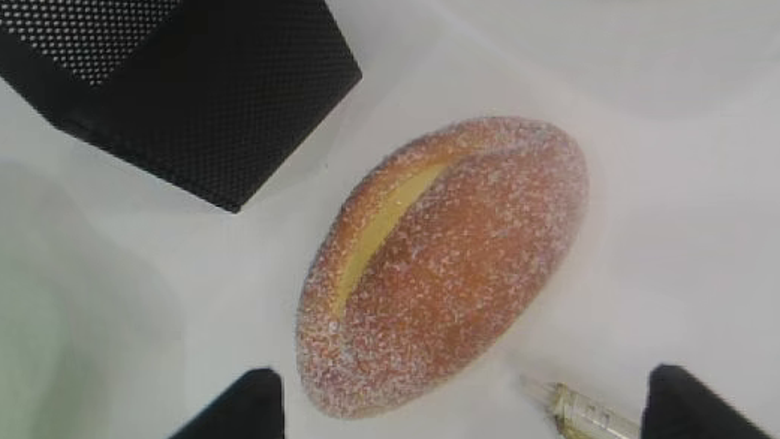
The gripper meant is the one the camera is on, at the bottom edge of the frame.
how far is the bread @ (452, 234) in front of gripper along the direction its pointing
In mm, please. 84 mm
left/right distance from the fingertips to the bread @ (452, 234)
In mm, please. 2 mm to the left
